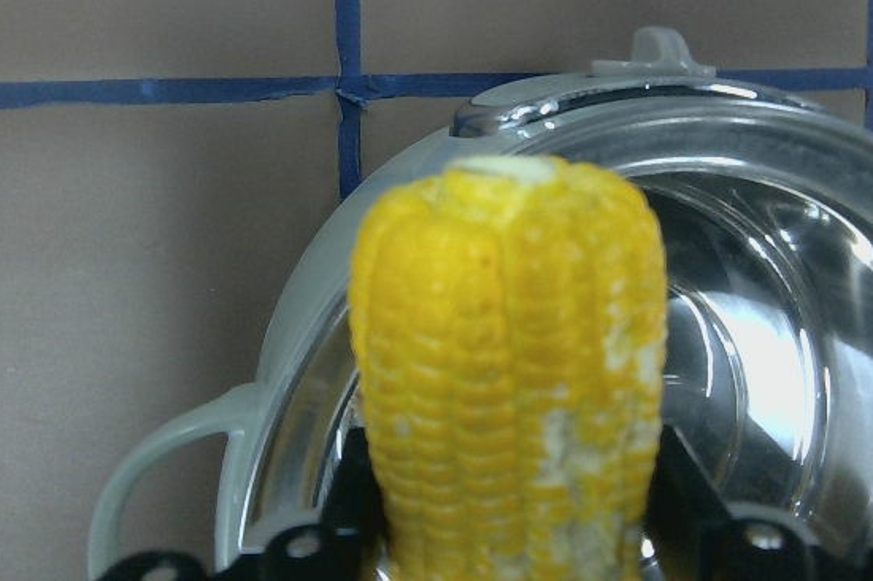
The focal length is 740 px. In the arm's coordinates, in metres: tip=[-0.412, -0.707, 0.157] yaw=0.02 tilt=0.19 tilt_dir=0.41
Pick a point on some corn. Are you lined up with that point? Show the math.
Corn: at (508, 283)
Going straight down, the gripper lands at: (508, 466)
Error right in the picture ≈ -0.008 m
Error up in the picture ≈ 0.045 m
Picture right, in the arm's axes = (cos(yaw), sin(yaw)) = (cos(0.02), sin(0.02)) = (1.000, 0.020)
Picture up, in the arm's axes = (-sin(yaw), cos(yaw)) = (-0.020, 1.000)
Move = error right * picture right + error up * picture up = -0.008 * (1.000, 0.020) + 0.045 * (-0.020, 1.000) = (-0.009, 0.045) m
New position = tip + move = (-0.412, -0.707) + (-0.009, 0.045) = (-0.421, -0.662) m
Length of the move = sqrt((-0.009)^2 + 0.045^2) = 0.046 m
Lined up (within 0.02 m)? 0.046 >= 0.02, so no
